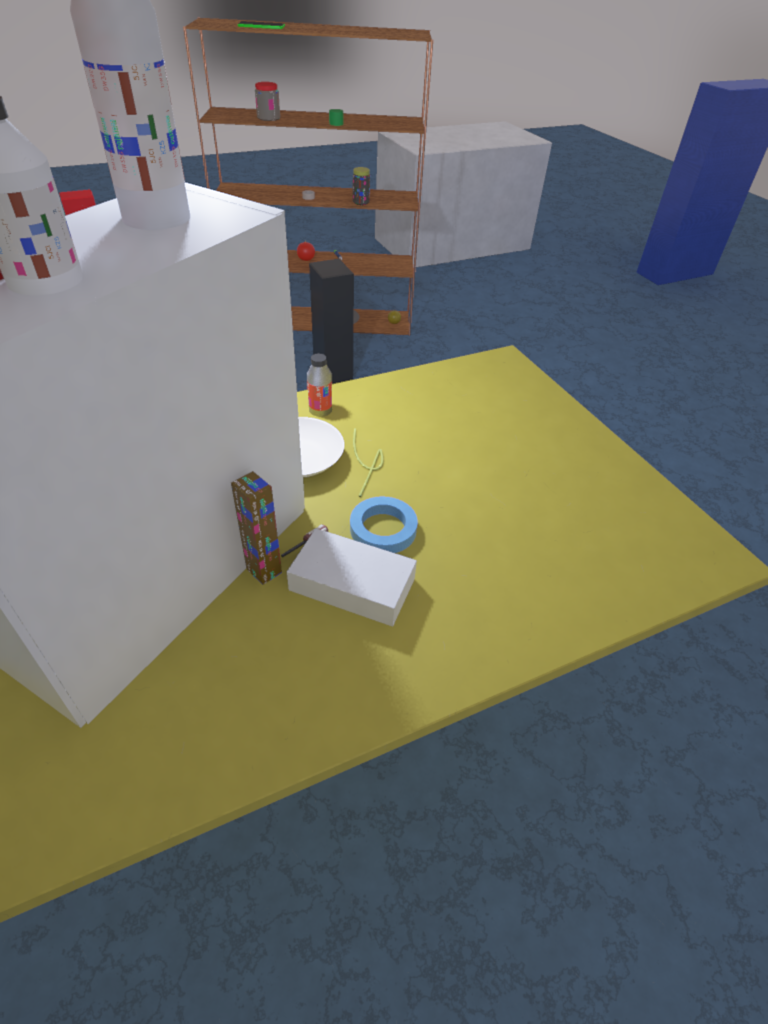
Looking through the camera, the bottle located at column 319, row 386 is about 1.23 m away.
In camera coordinates, the box located at column 352, row 576 has a depth of 0.93 m.
By my estimate, pixel column 307, row 426 is 1.22 m from the camera.
In camera coordinates, pixel column 145, row 673 has a depth of 0.85 m.
Along the camera's viewing axis, pixel column 311, row 210 is 3.91 m out.
The scene depth at pixel column 654, row 506 is 1.13 m.
The estimated distance from pixel column 720, row 195 to the box located at column 352, row 576 is 3.25 m.
Between pixel column 720, row 195 and pixel column 44, row 862, the lens is nearest to pixel column 44, row 862.
